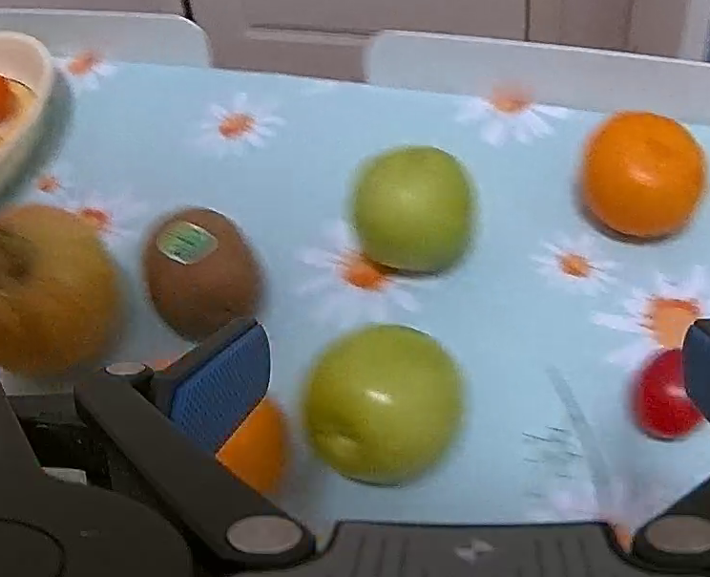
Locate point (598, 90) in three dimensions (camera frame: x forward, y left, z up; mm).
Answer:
(346, -127, 102)

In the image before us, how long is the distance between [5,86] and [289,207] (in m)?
0.221

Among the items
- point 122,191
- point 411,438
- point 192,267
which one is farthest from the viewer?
point 122,191

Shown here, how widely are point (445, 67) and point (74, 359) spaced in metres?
0.241

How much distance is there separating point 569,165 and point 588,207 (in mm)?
31

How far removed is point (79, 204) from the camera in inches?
14.45

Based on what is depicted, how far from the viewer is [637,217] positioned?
0.939 ft

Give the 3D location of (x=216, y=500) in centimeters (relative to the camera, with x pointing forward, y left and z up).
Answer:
(7.0, 1.5, -2.2)

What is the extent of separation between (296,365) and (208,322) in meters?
0.039

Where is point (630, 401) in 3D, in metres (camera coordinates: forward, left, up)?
(0.256, -0.103, -0.046)

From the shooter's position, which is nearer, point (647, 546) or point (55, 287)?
point (647, 546)

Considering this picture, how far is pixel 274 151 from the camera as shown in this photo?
0.371 m

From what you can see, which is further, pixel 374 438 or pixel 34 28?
pixel 34 28

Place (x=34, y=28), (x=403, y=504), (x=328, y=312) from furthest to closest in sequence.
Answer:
(x=34, y=28) → (x=328, y=312) → (x=403, y=504)

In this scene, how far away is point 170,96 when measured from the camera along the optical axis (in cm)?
41.5

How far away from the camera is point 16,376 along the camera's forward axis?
29.8cm

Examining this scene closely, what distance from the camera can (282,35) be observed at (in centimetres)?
147.6

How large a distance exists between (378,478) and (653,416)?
9.8 cm

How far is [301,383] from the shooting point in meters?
0.283

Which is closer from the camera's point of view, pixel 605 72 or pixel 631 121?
pixel 631 121

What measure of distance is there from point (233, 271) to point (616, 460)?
0.163 metres

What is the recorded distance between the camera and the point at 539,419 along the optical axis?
0.849 ft

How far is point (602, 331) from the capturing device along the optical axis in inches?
10.92
